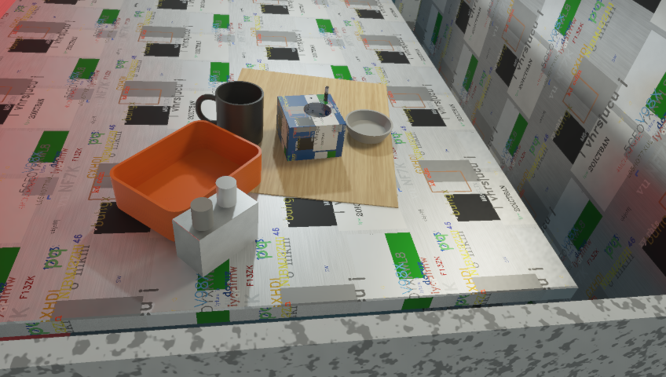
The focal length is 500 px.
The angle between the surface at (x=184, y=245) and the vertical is 0°.
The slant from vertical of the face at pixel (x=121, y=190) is 0°.
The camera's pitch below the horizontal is 40°.
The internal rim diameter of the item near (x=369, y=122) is 0.08 m.
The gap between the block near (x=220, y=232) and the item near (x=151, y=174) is 0.01 m.
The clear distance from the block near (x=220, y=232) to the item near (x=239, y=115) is 0.17 m.
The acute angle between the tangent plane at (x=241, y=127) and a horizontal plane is 90°.
